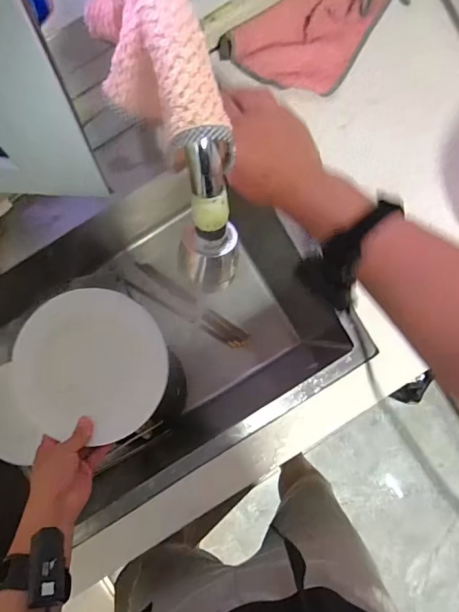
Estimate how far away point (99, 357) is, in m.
0.590
